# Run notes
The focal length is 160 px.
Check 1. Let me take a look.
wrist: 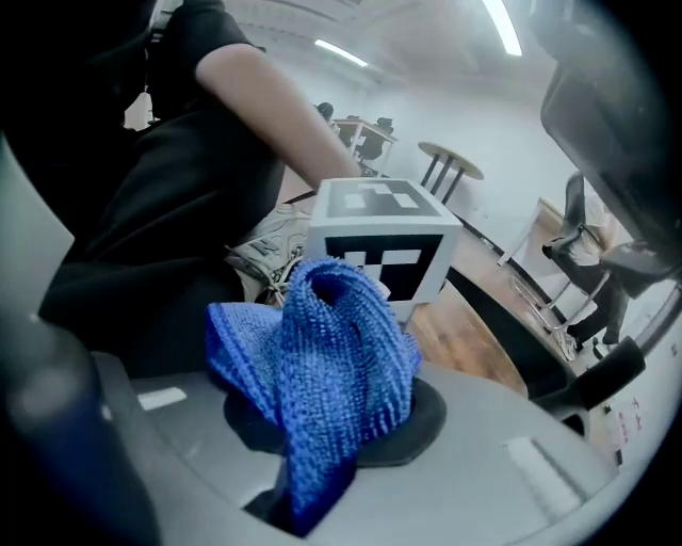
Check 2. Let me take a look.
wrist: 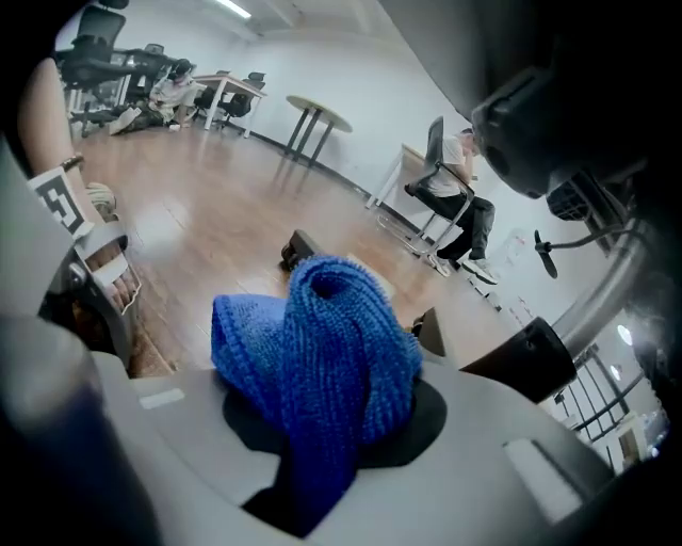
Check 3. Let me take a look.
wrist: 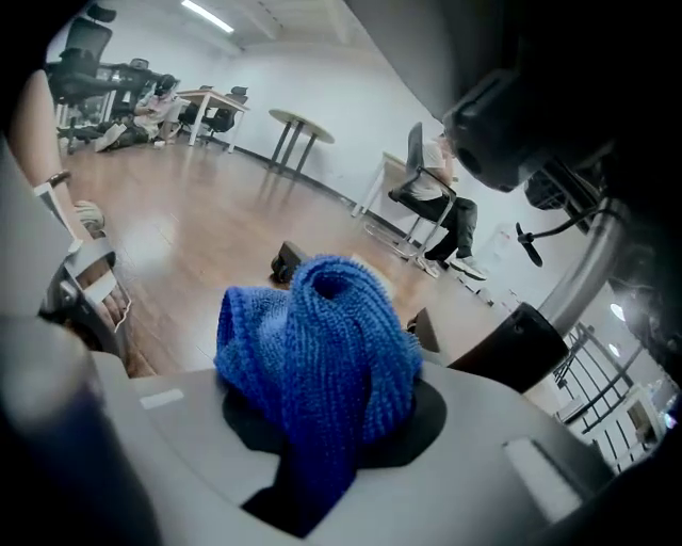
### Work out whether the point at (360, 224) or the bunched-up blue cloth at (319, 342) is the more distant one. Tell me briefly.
The point at (360, 224).

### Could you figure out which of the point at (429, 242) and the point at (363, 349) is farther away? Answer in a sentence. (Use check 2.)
My answer is the point at (429, 242).

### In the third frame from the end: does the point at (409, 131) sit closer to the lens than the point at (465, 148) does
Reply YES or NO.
NO.

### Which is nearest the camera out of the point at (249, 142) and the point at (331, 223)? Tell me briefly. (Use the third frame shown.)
Closer: the point at (331, 223)

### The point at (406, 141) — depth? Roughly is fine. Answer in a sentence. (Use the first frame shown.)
It's about 2.3 meters away.

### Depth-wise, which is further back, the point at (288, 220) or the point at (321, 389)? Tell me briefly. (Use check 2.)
The point at (288, 220).

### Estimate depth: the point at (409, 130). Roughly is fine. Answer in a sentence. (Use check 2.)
The depth is 1.8 meters.

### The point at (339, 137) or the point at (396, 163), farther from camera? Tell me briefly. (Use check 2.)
Probably the point at (339, 137).

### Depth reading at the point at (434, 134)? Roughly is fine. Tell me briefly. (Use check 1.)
1.9 meters from the camera.

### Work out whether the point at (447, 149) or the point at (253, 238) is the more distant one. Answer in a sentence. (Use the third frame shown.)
The more distant is the point at (447, 149).

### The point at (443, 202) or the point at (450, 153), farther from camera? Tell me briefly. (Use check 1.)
Looks like the point at (443, 202).

